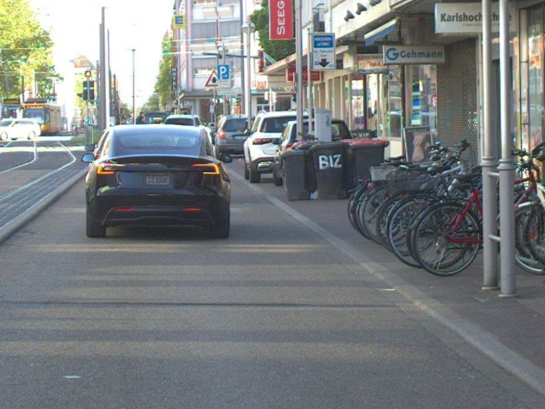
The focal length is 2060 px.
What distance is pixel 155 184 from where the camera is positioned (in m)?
25.0

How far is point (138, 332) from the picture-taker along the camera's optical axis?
15.2m

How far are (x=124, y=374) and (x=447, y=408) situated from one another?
2.20 m

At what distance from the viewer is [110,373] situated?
12.6m

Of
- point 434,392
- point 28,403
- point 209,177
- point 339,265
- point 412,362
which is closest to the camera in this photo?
point 28,403

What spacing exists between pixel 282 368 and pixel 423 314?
3919mm

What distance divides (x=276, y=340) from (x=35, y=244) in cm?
1101

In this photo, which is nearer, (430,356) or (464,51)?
(430,356)

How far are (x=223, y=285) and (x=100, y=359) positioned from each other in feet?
19.9

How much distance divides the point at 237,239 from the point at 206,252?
1.69 meters

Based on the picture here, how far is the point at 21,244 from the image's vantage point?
2519 centimetres

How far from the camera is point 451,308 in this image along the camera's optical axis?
56.1ft

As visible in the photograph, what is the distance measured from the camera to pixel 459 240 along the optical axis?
19.8 m

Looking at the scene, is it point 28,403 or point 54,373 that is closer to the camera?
point 28,403

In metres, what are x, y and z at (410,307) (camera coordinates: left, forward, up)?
(-1.16, 17.46, -0.86)

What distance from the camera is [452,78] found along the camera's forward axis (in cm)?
4707

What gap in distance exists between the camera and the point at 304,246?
1001 inches

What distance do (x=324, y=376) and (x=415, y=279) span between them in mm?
7238

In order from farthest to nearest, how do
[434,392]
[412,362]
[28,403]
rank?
1. [412,362]
2. [434,392]
3. [28,403]

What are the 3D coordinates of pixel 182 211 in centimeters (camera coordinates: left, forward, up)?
(109, 2516, -8)

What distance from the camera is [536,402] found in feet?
38.5

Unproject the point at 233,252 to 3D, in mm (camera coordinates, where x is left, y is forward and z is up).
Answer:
(461, 24243, -554)

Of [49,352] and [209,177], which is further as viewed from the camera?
[209,177]
